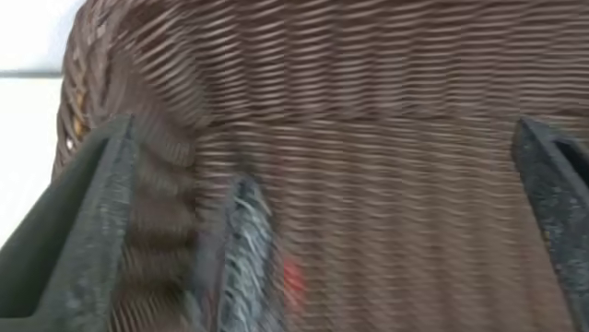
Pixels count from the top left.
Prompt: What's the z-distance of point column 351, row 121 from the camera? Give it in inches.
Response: 13.1 inches

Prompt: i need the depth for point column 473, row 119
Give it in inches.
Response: 13.2 inches

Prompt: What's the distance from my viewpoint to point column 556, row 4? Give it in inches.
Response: 10.1 inches

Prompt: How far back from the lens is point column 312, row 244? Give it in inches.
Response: 12.2 inches

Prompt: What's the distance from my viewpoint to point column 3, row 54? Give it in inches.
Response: 12.7 inches

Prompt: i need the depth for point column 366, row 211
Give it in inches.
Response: 12.4 inches

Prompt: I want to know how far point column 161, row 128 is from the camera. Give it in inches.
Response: 11.8 inches

